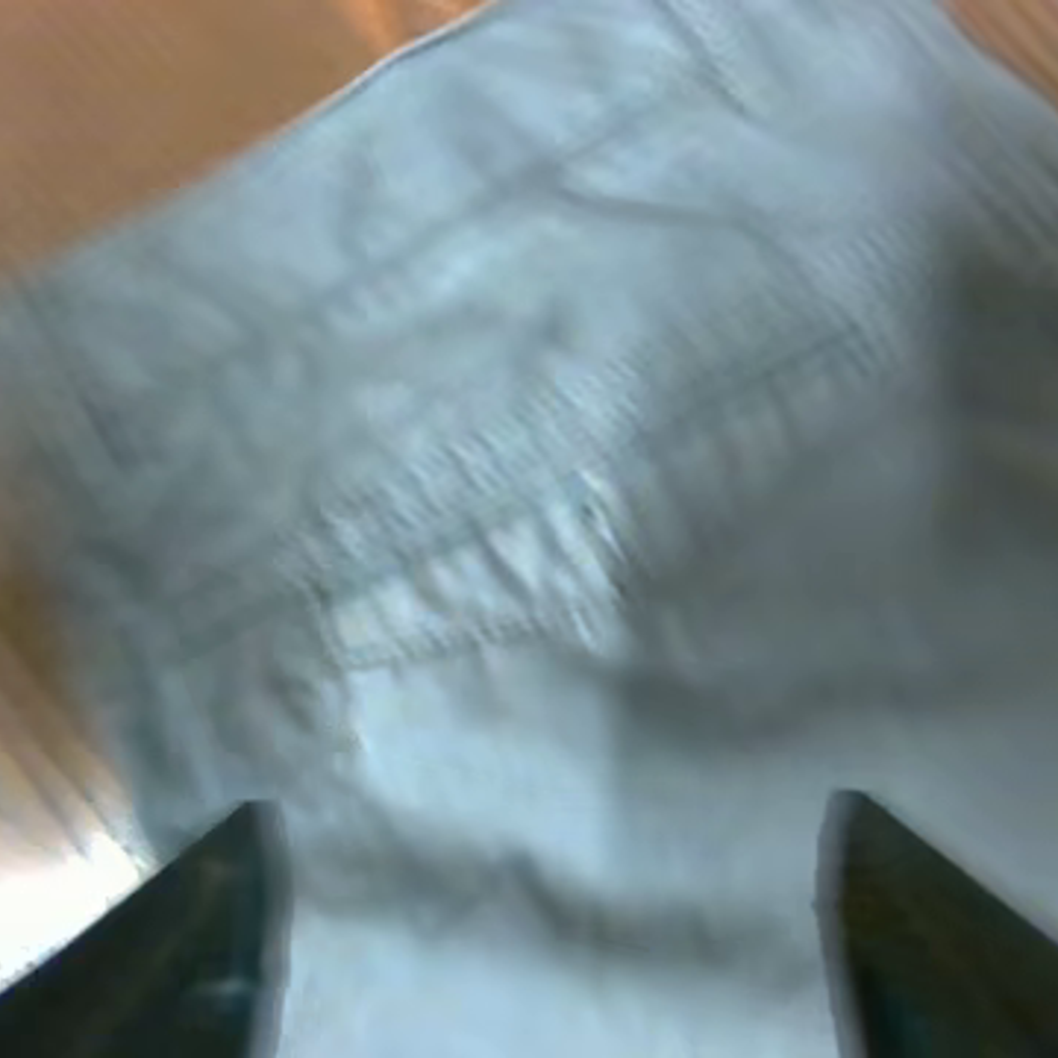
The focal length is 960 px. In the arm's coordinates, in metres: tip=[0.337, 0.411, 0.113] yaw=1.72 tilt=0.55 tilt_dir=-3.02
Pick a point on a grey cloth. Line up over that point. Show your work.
Grey cloth: at (668, 456)
Going straight down, the gripper lands at: (540, 740)
Gap right in the picture ≈ 0.029 m
Gap up in the picture ≈ 0.066 m
Picture right, in the arm's axes = (cos(yaw), sin(yaw)) = (cos(1.72), sin(1.72)) = (-0.149, 0.989)
Picture up, in the arm's axes = (-sin(yaw), cos(yaw)) = (-0.989, -0.149)
Move = gap right * picture right + gap up * picture up = 0.029 * (-0.149, 0.989) + 0.066 * (-0.989, -0.149) = (-0.070, 0.019) m
Target = tip + move = (0.337, 0.411) + (-0.070, 0.019) = (0.267, 0.430) m
Distance to move = sqrt((-0.070)^2 + 0.019^2) = 0.073 m
Lined up before the move (within 0.02 m)? 0.073 >= 0.02, so no
